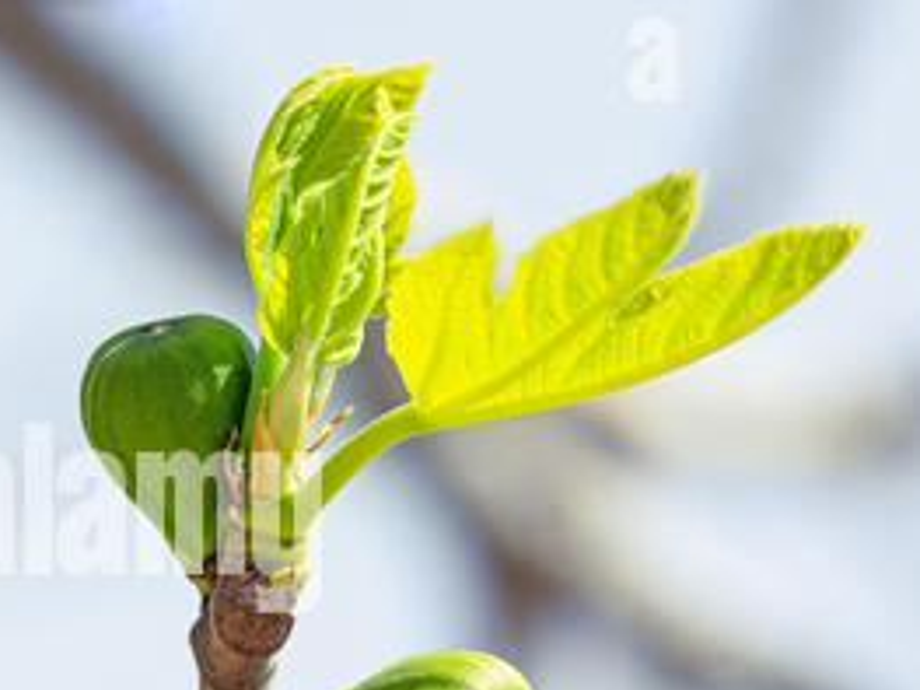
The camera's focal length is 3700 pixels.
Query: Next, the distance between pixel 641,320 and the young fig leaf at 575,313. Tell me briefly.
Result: I get 0.007 m.
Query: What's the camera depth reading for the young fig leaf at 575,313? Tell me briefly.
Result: Maybe 0.373 m.
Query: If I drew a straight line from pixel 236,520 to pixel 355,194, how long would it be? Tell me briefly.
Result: It's about 0.045 m.
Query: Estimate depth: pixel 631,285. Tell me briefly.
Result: 0.371 m from the camera.
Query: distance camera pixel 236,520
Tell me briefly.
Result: Somewhere near 0.397 m.
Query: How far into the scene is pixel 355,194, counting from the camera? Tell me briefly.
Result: Its depth is about 0.368 m.
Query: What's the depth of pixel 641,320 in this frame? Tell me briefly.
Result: Estimated at 0.373 m.
